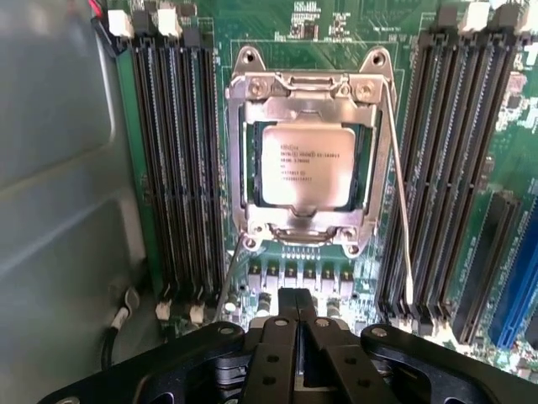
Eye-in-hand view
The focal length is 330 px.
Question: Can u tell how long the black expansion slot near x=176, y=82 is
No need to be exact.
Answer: Approximately 14cm.

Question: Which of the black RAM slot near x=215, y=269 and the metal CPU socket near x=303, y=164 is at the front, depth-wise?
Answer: The metal CPU socket.

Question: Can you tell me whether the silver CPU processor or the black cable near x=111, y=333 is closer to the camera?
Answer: The silver CPU processor.

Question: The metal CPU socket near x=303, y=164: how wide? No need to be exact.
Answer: Approximately 4cm.

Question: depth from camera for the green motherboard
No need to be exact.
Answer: Approximately 16cm.

